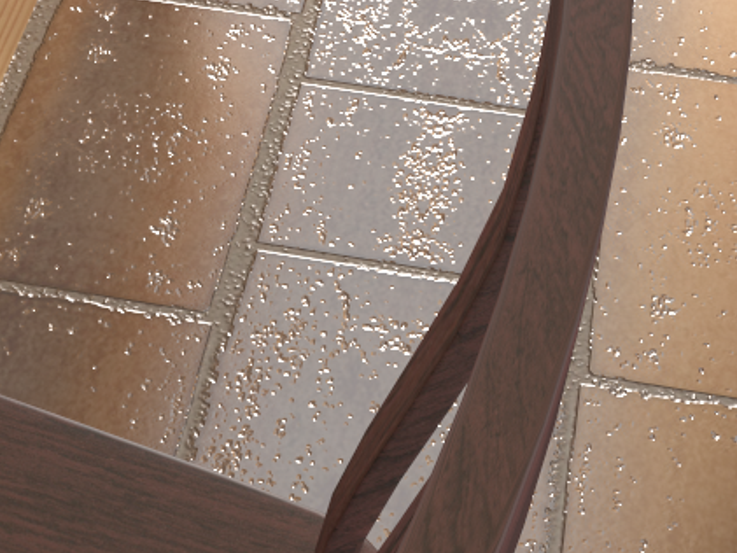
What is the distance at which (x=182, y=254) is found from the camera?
200 cm

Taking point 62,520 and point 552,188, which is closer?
point 552,188

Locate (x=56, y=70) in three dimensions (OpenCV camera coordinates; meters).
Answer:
(-0.44, -0.29, 2.19)

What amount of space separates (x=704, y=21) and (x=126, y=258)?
92 centimetres

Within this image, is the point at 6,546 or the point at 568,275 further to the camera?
the point at 6,546

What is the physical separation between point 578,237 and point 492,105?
1.83 meters

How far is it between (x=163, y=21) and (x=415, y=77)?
0.38 m

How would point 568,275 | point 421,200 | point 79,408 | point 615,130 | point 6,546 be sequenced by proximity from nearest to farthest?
point 568,275, point 615,130, point 6,546, point 79,408, point 421,200

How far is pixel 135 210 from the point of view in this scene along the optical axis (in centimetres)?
204

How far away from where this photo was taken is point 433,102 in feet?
7.11

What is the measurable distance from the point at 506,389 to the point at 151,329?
1.62m

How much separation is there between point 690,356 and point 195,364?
612 mm

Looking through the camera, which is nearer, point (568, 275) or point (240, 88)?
point (568, 275)

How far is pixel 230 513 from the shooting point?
2.73 ft

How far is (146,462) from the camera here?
2.78 ft

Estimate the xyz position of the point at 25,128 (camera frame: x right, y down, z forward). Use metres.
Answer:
(-0.47, -0.20, 2.12)

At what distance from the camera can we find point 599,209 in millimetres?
365

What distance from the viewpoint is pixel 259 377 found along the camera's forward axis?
189cm

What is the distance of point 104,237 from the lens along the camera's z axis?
201 cm

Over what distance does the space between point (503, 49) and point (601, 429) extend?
64 cm

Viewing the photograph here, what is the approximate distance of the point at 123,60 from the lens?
220 cm

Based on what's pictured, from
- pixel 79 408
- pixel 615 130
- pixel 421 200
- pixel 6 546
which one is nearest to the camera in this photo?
pixel 615 130

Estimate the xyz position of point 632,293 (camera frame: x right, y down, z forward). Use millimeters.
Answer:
(337, 21, 1983)
